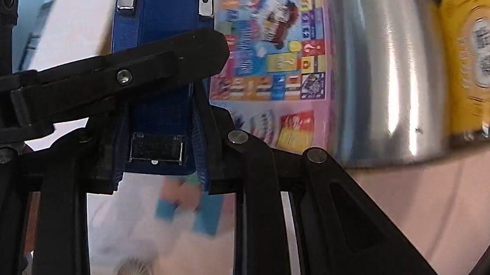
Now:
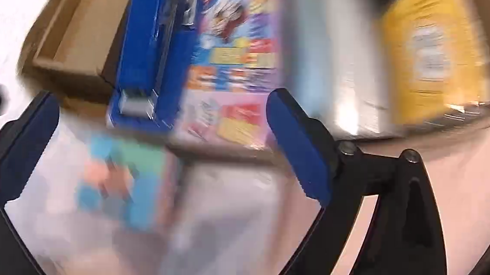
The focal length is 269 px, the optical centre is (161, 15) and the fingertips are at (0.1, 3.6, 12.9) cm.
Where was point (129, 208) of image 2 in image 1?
[200, 217]
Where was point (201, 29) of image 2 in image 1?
[254, 35]
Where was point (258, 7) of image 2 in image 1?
[307, 4]
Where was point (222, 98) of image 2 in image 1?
[279, 108]
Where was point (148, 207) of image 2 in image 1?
[216, 215]
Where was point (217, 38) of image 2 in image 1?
[270, 43]
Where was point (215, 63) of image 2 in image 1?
[270, 71]
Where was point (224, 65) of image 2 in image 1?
[280, 72]
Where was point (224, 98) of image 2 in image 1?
[281, 108]
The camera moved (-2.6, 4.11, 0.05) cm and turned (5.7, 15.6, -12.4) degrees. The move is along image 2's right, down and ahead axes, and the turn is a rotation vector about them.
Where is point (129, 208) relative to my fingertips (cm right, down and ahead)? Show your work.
Match in image 1: (200, 217)
Lens distortion: too large to triangulate
Depth by eye ~ 14.2 cm
Right of the camera ~ -2.1 cm
Down from the camera ~ 12.8 cm
Offset = (right, down, depth) - fingertips = (-2.1, 12.8, 14.2) - (0.1, 3.6, 12.9) = (-2.2, 9.2, 1.3) cm
Between the fingers? no
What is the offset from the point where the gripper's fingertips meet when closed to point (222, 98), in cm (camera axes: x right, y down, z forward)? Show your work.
Match in image 1: (279, 108)
Lens distortion: too large to triangulate
Depth by eye ~ 18.0 cm
Right of the camera ~ 4.3 cm
Down from the camera ~ 5.9 cm
Offset = (right, down, depth) - fingertips = (4.3, 5.9, 18.0) - (0.1, 3.6, 12.9) = (4.2, 2.3, 5.1) cm
Between the fingers? no
